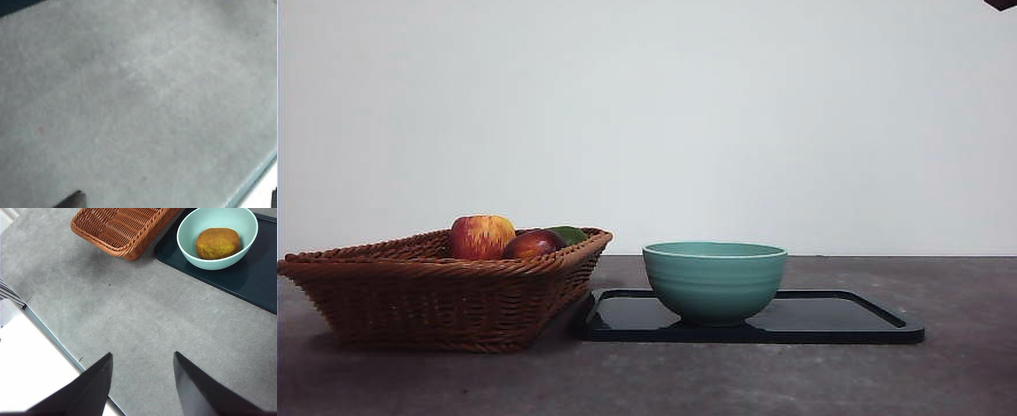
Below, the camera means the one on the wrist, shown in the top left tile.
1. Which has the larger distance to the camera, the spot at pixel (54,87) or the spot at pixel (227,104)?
spot at pixel (227,104)
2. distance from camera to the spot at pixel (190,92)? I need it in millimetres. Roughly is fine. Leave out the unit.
413
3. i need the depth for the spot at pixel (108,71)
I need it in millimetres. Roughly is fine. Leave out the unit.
390
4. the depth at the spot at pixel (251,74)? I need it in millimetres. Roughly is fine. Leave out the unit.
454
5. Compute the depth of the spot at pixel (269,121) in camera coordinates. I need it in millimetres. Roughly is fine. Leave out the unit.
431
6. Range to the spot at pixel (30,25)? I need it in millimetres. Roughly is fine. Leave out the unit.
386
